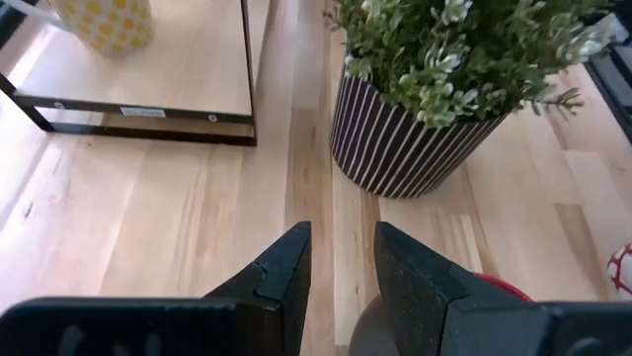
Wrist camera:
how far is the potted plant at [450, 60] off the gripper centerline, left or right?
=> About 5.7 cm right, I think.
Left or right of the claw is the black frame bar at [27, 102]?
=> Going by the photo, left.
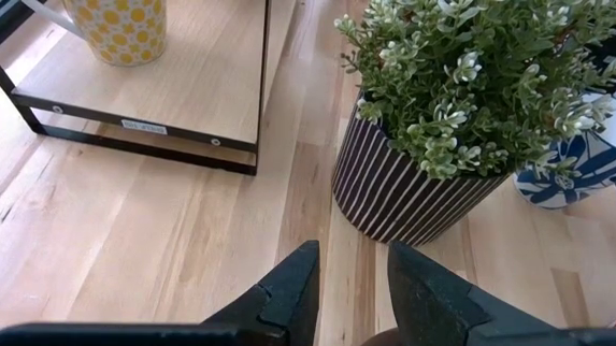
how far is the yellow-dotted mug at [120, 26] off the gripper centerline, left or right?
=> About 18.2 cm left, I think.
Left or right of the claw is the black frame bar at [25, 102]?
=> Going by the photo, left.
